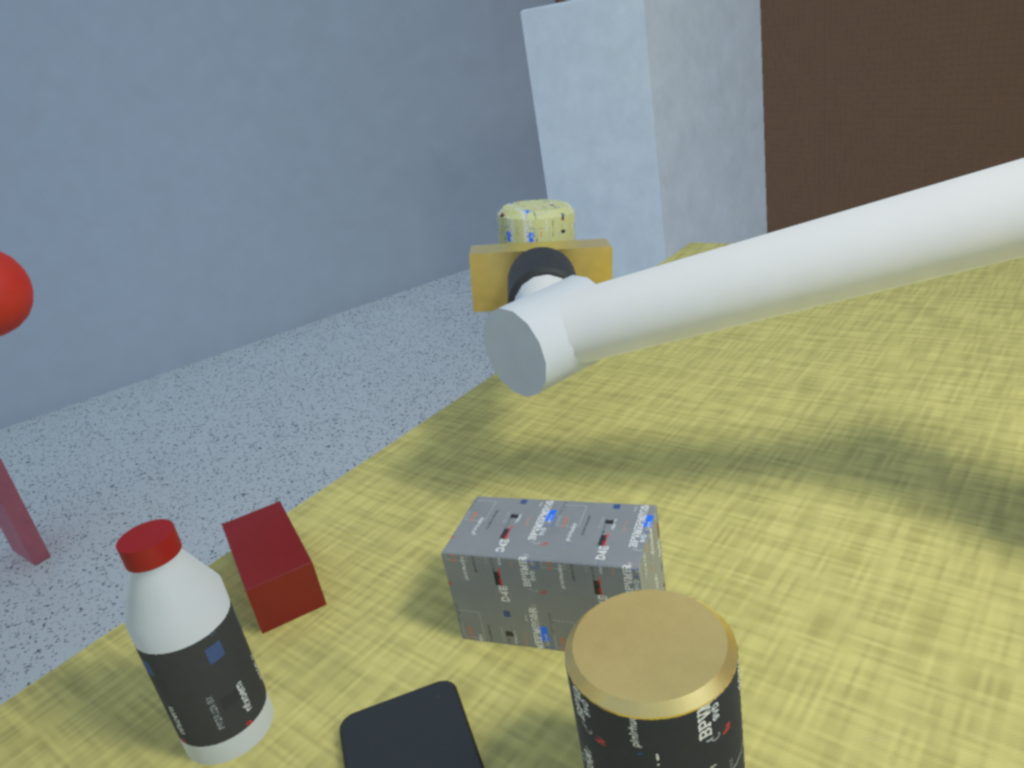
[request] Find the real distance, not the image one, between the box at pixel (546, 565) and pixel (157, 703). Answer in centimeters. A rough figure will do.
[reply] Roughly 27 centimeters.
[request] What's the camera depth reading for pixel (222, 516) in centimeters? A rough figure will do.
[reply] Roughly 226 centimeters.
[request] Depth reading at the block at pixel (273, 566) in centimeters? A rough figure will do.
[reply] Roughly 56 centimeters.
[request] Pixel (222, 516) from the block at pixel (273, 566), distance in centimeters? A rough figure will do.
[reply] Roughly 185 centimeters.
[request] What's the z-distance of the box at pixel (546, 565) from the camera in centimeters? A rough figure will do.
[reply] Roughly 46 centimeters.
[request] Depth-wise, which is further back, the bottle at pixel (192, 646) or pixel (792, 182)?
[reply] Pixel (792, 182).
